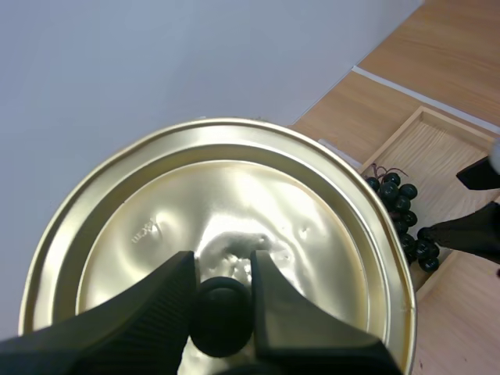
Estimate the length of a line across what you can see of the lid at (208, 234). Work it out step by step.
Physical span ≈ 15.7 cm
Endpoints: (53, 218), (402, 254)
Apparent span = √((402 - 53)² + (254 - 218)²) = 351 px
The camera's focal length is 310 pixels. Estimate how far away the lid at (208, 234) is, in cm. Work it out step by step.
Distance = focal length · physical span / apparent span = 310 · 15.7 / 351 = 13.9 cm
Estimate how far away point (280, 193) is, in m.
0.150
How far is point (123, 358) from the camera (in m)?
0.062
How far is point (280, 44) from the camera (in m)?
0.394
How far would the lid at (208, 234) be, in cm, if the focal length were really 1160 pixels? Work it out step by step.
Distance = focal length · physical span / apparent span = 1160 · 15.7 / 351 = 51.9 cm
